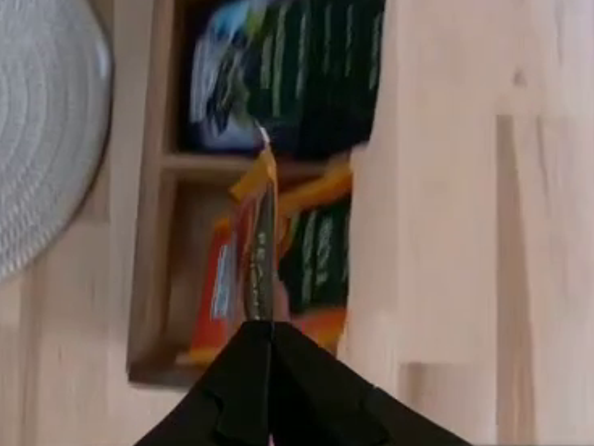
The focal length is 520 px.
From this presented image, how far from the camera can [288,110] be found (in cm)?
18.2

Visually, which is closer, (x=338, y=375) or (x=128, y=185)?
(x=338, y=375)

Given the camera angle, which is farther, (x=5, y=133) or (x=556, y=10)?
(x=556, y=10)

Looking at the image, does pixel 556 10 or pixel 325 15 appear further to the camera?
pixel 556 10

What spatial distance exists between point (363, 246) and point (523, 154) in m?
0.083

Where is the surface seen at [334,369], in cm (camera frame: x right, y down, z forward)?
(0.6, 2.2, 8.1)

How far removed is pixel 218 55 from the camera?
8.16 inches

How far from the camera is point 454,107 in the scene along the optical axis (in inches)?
10.01

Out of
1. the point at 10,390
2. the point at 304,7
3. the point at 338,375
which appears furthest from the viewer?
the point at 10,390

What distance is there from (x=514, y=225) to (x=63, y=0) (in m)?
0.235

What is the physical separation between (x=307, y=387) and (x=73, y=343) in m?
0.195

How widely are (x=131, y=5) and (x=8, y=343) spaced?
0.174 m

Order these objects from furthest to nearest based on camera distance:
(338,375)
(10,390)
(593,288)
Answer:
(593,288), (10,390), (338,375)

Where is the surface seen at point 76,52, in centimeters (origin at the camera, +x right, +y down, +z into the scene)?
(-10.6, -8.2, 24.2)

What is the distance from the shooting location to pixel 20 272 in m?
0.235

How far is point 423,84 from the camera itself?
0.254 meters

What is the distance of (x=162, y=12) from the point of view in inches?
7.98

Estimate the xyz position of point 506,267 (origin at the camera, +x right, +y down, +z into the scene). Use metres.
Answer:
(0.092, 0.020, 0.249)

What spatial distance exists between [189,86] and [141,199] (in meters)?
0.055

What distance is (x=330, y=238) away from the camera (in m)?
0.184

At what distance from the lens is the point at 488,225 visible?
250mm

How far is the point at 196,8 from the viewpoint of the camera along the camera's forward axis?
21.6 cm

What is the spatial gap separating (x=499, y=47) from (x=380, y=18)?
0.321 ft
